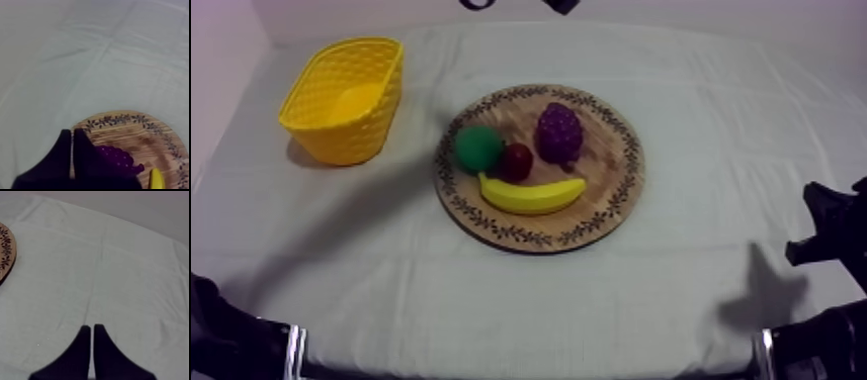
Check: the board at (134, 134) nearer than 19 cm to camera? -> No.
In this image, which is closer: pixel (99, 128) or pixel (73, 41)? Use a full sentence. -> In this photo, of pixel (99, 128) and pixel (73, 41), the one closer to the camera is pixel (99, 128).
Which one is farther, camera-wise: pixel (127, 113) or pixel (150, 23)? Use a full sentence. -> Of the pair pixel (127, 113) and pixel (150, 23), the one farther out is pixel (150, 23).
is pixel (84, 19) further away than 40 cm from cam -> Yes.
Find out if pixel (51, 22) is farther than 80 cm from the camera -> No.
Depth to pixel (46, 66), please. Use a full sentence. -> Looking through the camera, pixel (46, 66) is about 55.7 cm away.
